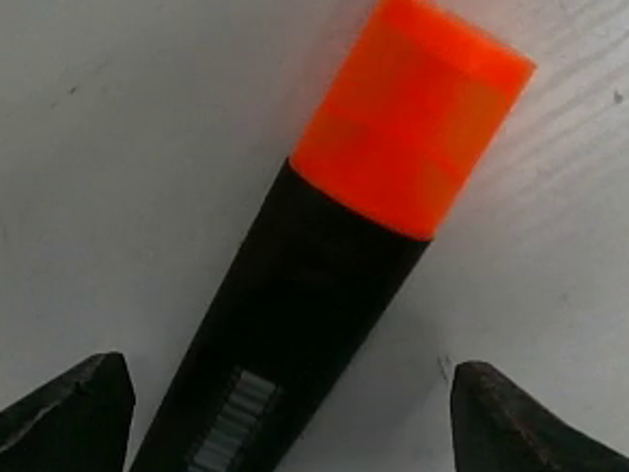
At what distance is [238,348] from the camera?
144mm

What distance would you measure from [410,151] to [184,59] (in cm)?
4.1

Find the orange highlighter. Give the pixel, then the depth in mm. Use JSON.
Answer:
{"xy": [339, 266], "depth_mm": 136}

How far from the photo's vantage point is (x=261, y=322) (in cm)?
14.1

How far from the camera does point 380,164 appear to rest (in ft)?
0.422

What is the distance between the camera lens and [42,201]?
0.150m

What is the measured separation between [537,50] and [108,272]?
8.4 centimetres

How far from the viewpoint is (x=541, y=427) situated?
0.348ft

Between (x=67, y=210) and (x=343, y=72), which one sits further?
(x=67, y=210)

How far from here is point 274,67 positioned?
141 millimetres

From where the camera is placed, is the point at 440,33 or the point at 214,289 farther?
the point at 214,289

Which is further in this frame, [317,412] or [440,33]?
[317,412]

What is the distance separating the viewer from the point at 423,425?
0.163 m

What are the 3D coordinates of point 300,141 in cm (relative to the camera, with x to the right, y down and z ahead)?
(-0.2, -1.5, 13.5)

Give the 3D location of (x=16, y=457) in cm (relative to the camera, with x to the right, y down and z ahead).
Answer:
(-3.5, 2.6, 9.9)

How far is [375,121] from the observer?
0.127 m

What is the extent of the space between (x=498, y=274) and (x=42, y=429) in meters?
0.084

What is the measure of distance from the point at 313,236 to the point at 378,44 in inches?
1.21
